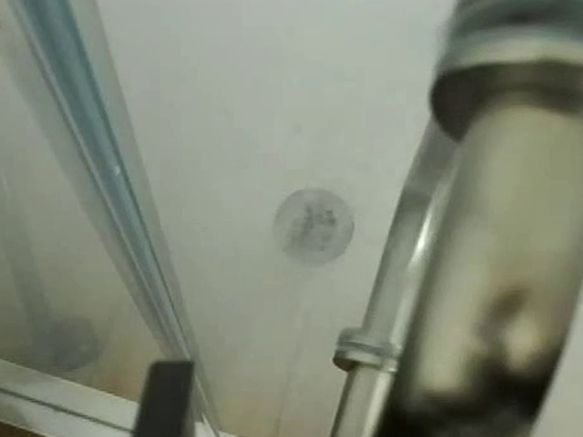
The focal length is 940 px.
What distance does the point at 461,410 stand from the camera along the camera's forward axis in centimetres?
12.1

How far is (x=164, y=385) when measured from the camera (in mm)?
144

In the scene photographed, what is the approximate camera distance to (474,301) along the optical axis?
119mm

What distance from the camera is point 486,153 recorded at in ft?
0.400

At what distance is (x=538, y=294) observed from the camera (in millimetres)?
117

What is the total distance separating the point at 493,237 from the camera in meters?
0.119

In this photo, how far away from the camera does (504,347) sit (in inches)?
4.64

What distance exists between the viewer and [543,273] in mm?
117

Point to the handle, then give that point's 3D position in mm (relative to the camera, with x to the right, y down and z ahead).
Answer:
(508, 242), at (27, 3, 118)
